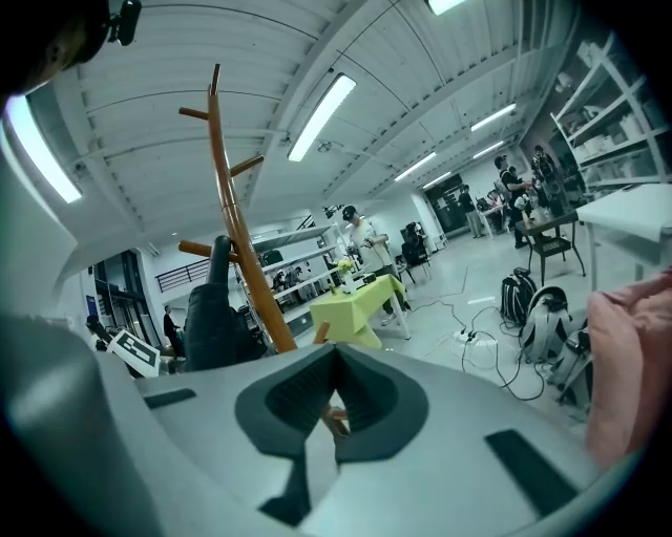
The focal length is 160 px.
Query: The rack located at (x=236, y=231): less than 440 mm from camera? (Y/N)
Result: Y
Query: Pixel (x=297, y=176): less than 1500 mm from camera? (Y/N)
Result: N
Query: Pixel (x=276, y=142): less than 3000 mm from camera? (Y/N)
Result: Y
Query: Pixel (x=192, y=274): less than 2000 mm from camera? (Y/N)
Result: N
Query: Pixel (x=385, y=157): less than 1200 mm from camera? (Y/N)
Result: N
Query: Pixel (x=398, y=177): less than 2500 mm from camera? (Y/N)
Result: N
